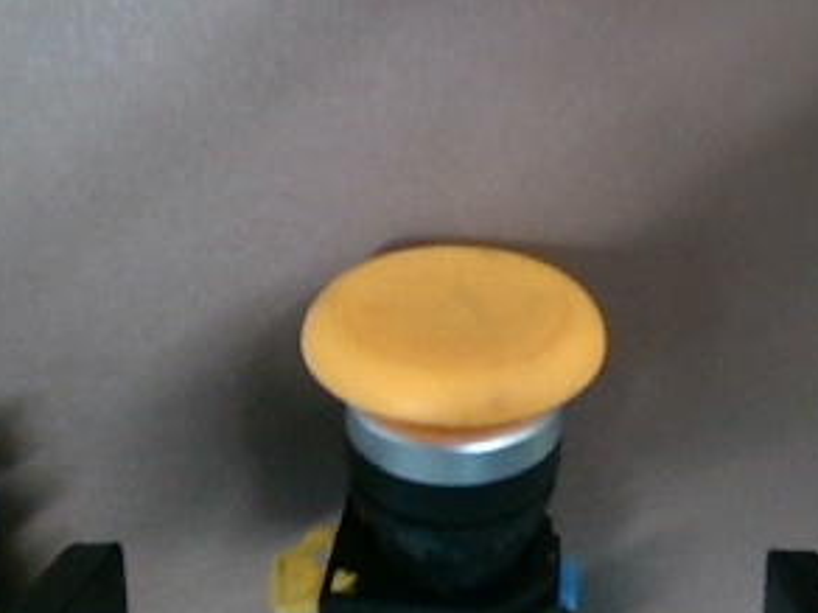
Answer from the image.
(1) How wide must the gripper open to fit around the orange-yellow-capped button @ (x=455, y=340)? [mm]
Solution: 40 millimeters.
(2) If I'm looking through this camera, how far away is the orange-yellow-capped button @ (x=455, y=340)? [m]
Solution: 0.14 meters.
